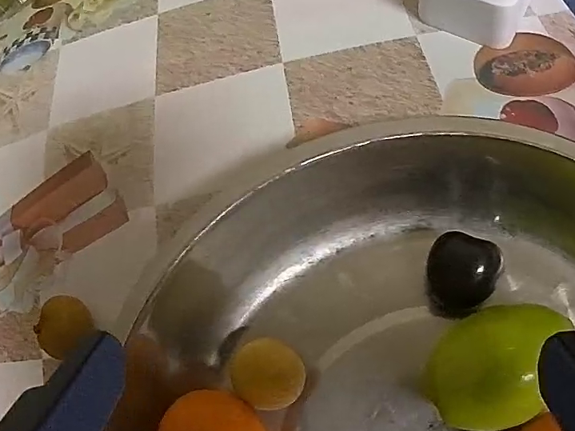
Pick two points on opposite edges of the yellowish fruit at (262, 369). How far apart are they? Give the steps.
Physical span ≈ 2.6 cm
Opposite edges: (240, 347), (294, 401)
Span in pixels = √((294 - 240)² + (401 - 347)²) = 76 px
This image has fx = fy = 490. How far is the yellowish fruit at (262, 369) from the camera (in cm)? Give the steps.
Depth = focal length × physical span / span in pixels = 490 × 2.6 / 76 = 16.8 cm
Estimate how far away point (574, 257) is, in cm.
16.6
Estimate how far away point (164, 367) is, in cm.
16.0
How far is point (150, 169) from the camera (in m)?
0.214
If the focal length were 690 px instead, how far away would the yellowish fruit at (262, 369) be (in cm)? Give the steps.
Depth = focal length × physical span / span in pixels = 690 × 2.6 / 76 = 23.6 cm
